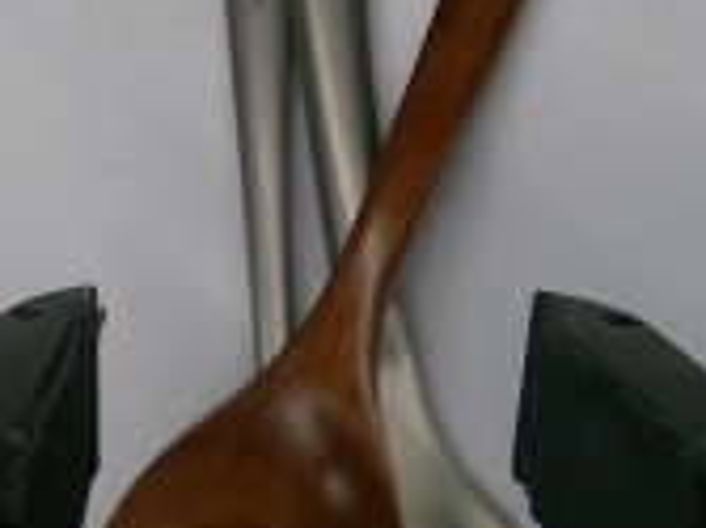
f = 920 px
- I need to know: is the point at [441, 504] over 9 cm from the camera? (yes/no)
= Yes.
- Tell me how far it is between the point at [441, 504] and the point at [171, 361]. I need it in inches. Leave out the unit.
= 1.8
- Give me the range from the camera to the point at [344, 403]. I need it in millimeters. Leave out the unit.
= 105
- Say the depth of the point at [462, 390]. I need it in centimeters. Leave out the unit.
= 13.9
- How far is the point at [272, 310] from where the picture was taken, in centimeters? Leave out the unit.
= 14.5
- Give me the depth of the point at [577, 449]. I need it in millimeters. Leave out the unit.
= 89
